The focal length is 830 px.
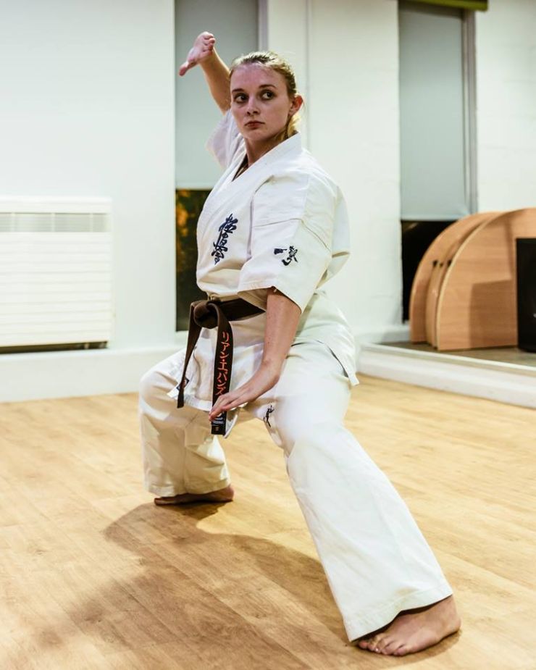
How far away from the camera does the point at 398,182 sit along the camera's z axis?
5211 millimetres

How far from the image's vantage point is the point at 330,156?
5008mm

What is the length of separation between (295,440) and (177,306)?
3.20 metres

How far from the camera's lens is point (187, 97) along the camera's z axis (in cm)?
466

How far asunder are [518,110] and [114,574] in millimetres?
4639

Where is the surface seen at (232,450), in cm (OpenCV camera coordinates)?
(-13, 42, 305)

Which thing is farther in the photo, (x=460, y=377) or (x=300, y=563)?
(x=460, y=377)

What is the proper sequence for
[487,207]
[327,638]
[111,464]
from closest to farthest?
[327,638], [111,464], [487,207]

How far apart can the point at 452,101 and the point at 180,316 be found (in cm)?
233

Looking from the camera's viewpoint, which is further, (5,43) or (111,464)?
(5,43)

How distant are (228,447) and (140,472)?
1.44 feet

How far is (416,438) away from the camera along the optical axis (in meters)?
3.22

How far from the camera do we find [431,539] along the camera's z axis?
206 cm

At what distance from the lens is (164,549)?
6.63ft

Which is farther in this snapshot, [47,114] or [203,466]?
[47,114]

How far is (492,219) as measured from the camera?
15.2ft

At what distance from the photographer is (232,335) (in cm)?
188

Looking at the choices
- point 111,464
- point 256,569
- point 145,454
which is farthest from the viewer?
point 111,464

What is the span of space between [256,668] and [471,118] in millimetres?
4705

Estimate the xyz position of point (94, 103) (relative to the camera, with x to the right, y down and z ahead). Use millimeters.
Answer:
(-909, -1215, 4344)

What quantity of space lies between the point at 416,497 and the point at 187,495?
0.67 m

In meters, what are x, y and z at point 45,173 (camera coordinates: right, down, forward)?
(-1.14, -0.83, 4.25)

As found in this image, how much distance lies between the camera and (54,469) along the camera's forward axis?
282 cm
